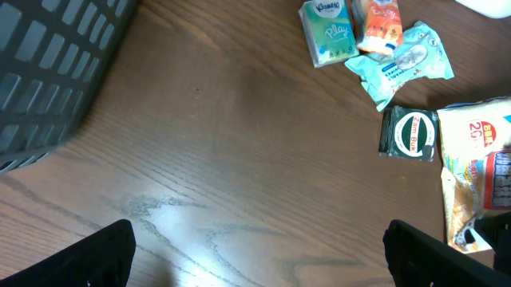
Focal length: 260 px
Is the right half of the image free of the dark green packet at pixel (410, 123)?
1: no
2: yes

1

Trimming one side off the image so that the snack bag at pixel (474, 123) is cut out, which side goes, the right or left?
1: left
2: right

2

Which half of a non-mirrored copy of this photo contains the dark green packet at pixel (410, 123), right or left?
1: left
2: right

2

